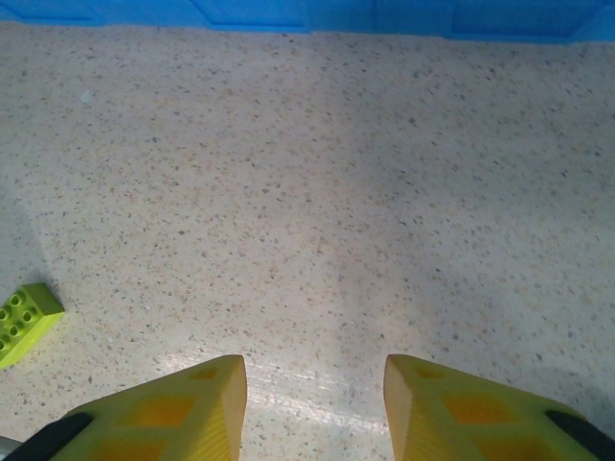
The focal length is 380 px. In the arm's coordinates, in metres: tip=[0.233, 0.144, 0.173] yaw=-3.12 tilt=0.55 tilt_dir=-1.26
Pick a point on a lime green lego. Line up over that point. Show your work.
Lime green lego: at (33, 309)
Where the gripper would land: (356, 301)
Gap right in the picture ≈ -0.237 m
Gap up in the picture ≈ -0.006 m
Picture right, in the arm's axes = (cos(yaw), sin(yaw)) = (cos(-3.12), sin(-3.12)) = (-1.000, -0.022)
Picture up, in the arm's axes = (-sin(yaw), cos(yaw)) = (0.022, -1.000)
Move = gap right × picture right + gap up × picture up = -0.237 × (-1.000, -0.022) + (-0.006) × (0.022, -1.000) = (0.237, 0.011) m
Target = tip + move = (0.233, 0.144) + (0.237, 0.011) = (0.470, 0.155) m
Distance to move = √(0.237² + 0.011²) = 0.237 m
Lined up to begin with (within 0.02 m)? 0.237 ≥ 0.02, so no
